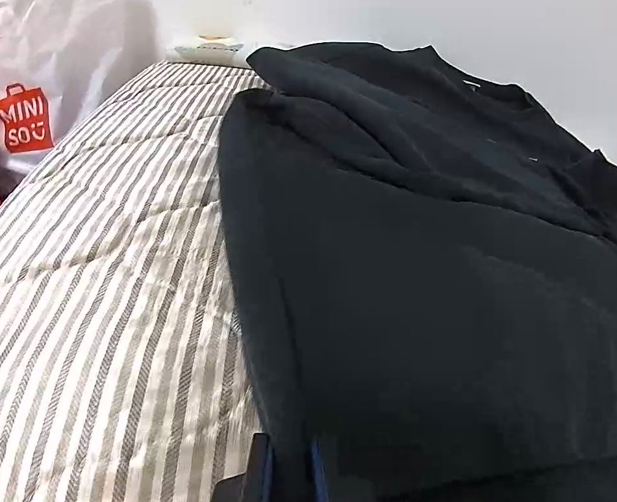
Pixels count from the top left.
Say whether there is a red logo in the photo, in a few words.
Yes, there is.
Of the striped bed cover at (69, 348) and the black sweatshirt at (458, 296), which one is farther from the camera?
The black sweatshirt.
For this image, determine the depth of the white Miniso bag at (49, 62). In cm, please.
Roughly 36.6 cm.
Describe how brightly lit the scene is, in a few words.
Fairly bright and evenly lit
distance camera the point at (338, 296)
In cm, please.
Roughly 17.0 cm.
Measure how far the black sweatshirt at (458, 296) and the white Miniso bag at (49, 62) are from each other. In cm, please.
Roughly 48.8 cm.
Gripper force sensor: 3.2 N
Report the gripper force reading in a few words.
3.2 N
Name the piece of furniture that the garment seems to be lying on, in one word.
Bed
